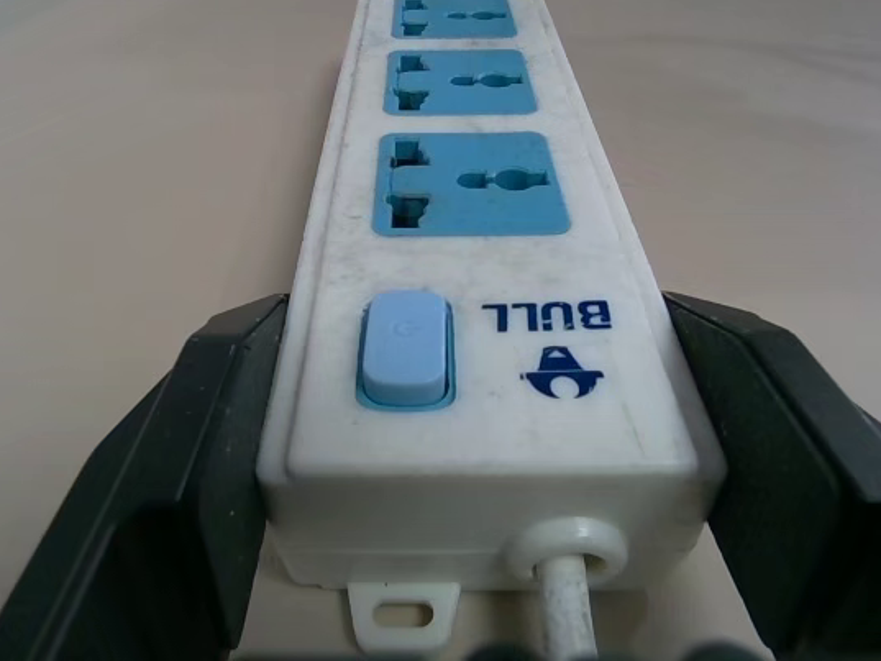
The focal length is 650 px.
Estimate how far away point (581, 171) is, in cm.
12.1
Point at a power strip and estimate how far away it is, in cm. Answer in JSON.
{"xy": [486, 415], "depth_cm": 8.0}
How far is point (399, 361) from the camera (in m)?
0.082
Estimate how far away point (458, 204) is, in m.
0.113
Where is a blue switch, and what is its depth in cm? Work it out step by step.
Location: (406, 341)
Edges: (361, 351), (450, 351)
Span in pixels = 450 - 361 = 89 px
Physical span ≈ 1.1 cm
Distance from the camera = focal length · physical span / span in pixels = 650 · 1.1 / 89 = 8.0 cm
